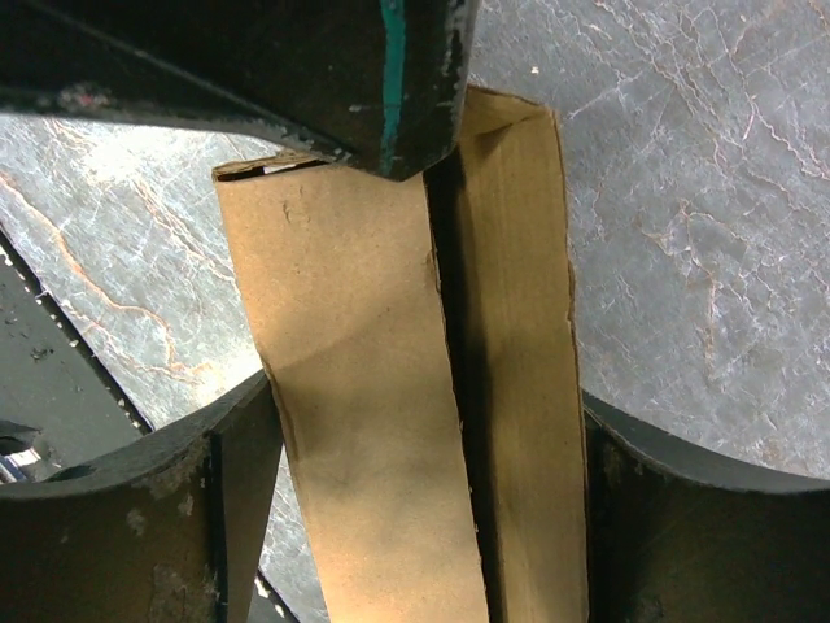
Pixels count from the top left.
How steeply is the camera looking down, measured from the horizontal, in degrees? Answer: approx. 74 deg
